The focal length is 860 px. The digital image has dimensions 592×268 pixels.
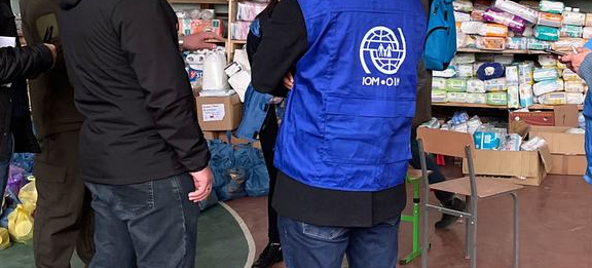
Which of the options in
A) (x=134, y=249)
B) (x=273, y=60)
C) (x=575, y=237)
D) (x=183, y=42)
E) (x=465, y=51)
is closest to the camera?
(x=273, y=60)

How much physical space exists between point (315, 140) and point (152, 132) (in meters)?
0.50

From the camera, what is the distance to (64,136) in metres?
3.40

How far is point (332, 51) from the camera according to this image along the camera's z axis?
7.08 feet

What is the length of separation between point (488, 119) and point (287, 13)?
552cm

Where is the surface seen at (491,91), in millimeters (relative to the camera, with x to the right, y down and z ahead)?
(1601, -342, 6951)

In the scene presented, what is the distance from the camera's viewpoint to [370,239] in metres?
2.36

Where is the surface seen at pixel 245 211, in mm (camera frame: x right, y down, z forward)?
(-311, 482, 5544)

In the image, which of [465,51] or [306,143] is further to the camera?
[465,51]

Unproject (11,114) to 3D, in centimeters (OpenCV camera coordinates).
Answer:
(-92, -7, 298)

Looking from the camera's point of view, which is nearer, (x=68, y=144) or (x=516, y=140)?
(x=68, y=144)

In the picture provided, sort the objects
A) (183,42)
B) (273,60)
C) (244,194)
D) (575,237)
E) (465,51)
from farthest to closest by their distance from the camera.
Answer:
1. (465,51)
2. (244,194)
3. (575,237)
4. (183,42)
5. (273,60)

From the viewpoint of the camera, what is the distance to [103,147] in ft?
8.13

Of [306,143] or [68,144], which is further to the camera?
[68,144]

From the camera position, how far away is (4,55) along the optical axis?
2814mm

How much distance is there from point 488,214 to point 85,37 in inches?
139

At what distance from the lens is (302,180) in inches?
88.9

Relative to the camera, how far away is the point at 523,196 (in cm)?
585

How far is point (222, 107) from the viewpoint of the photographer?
6845 millimetres

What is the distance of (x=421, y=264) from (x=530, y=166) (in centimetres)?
221

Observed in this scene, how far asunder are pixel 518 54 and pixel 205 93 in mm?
2686

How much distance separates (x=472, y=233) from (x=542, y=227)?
1257mm

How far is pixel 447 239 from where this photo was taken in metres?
4.82
